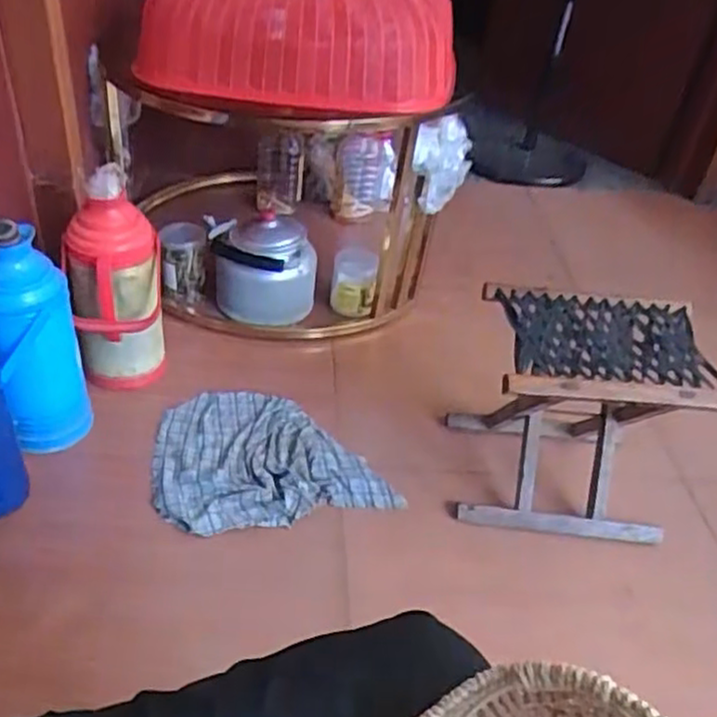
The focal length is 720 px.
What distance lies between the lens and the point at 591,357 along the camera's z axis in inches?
41.83

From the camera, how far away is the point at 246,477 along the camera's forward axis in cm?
114.2

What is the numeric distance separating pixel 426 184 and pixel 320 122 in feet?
0.918

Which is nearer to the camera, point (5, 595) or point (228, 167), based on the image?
point (5, 595)

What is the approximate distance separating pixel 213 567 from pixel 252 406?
338mm

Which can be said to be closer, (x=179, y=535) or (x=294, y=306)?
(x=179, y=535)

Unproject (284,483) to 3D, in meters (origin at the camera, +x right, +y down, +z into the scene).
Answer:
(-0.121, 0.201, 1.127)

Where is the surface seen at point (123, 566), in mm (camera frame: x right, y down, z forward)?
(-344, 303, 990)

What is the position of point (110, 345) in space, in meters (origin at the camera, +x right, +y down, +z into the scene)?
(-0.436, -0.021, 1.221)

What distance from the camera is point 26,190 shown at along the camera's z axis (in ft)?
3.898

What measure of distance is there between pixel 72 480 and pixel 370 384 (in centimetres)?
58.3

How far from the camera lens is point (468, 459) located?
1.256 meters

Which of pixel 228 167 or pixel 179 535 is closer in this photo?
pixel 179 535

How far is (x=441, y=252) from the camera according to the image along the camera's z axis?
5.462ft

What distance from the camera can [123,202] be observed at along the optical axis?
1.088m

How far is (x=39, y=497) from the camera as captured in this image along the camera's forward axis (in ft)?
3.471

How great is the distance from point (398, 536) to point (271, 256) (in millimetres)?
577

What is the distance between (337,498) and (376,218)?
882 mm

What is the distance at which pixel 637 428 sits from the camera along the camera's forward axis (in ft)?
4.298

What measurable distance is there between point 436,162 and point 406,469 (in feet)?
1.797

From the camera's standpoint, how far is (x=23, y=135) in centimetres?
114.5

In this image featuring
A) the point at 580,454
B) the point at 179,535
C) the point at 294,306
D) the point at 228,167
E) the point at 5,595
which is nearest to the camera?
the point at 5,595

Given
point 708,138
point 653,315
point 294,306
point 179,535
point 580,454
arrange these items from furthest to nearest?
point 708,138 → point 294,306 → point 580,454 → point 653,315 → point 179,535
